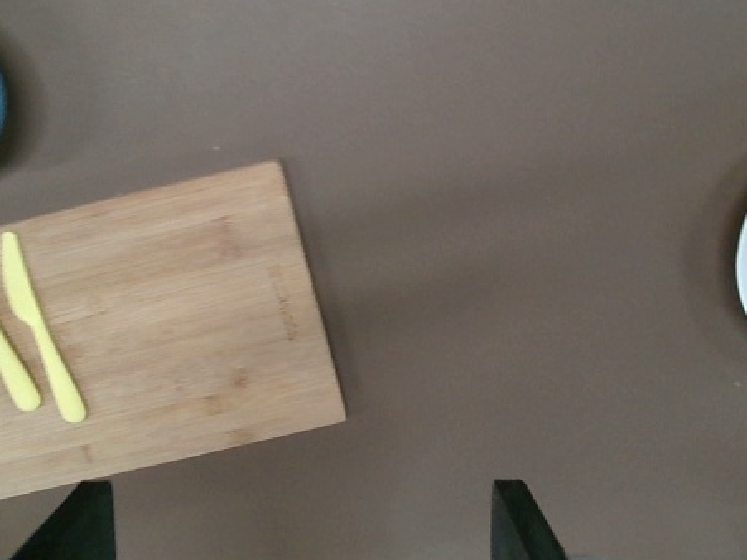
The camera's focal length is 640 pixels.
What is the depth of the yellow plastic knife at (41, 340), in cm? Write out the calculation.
Physical span ~ 16.9 cm
Edges: (0, 237), (74, 422)
Apparent span = sqrt((74 - 0)**2 + (422 - 237)**2) = 199 px
Distance from the camera = focal length * physical span / apparent span = 640 * 16.9 / 199 = 54.4 cm
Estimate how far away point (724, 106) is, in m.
0.528
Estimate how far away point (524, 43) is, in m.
0.510
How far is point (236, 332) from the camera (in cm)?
54.5
